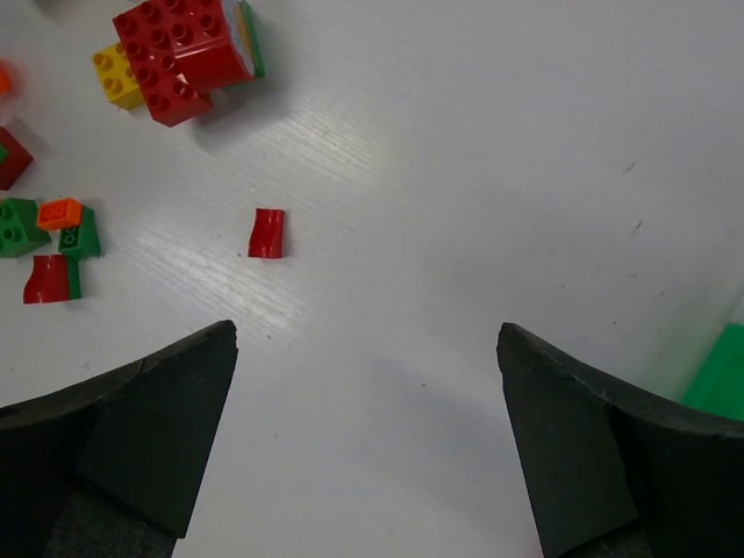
- If I pad the canvas so the red lego brick at (x=171, y=99) ends up centred, which side needs the extra padding, left or right? Answer in JSON.
- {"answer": "left"}
- Could the gripper sweep through the whole right half of the photo and hit the yellow lego brick at (x=114, y=72)? Answer in JSON.
- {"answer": "no"}
- If you cut the photo in half but wanted to keep the yellow lego brick at (x=114, y=72), which half would you keep, left or right? Answer in JSON.
- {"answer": "left"}
- When listing objects in order starting from the image's right edge, does the red lego brick at (x=171, y=99) come after or before the gripper? Answer in JSON.
- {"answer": "after"}
